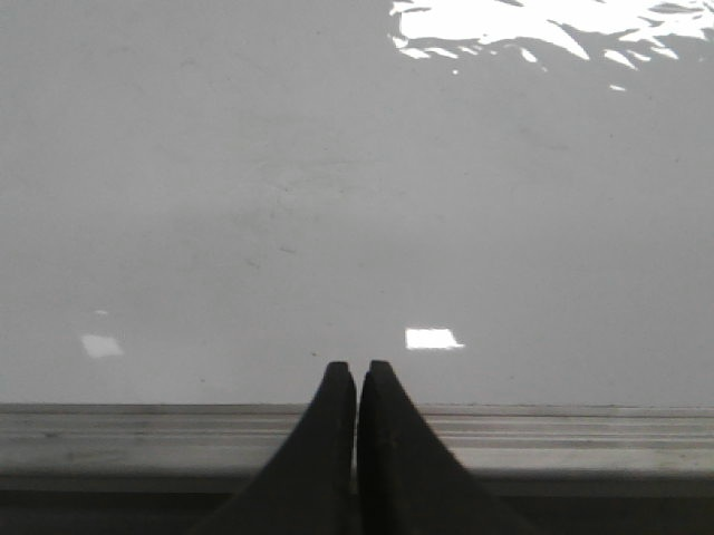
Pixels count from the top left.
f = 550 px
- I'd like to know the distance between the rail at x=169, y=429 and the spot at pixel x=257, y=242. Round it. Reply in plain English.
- The actual distance between the rail at x=169, y=429 and the spot at pixel x=257, y=242 is close to 7 centimetres.
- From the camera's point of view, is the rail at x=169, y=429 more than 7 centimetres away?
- Yes.
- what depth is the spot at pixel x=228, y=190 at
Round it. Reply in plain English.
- In camera coordinates, the spot at pixel x=228, y=190 has a depth of 18 centimetres.
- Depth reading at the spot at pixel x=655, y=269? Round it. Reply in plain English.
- From the viewpoint of this photo, the spot at pixel x=655, y=269 is 18 centimetres away.
